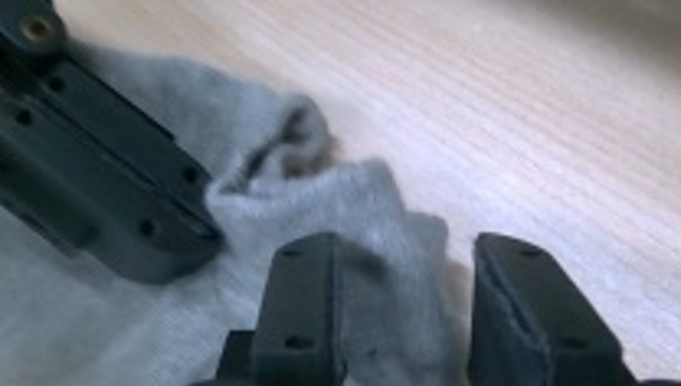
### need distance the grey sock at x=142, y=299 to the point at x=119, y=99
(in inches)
Best guess: 1.4 inches.

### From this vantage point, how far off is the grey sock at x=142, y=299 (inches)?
5.0 inches or so.

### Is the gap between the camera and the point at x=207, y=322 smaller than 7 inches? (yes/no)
yes

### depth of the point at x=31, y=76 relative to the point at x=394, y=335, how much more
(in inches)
I'd say 1.0 inches.

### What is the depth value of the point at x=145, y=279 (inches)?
Estimated at 4.6 inches.

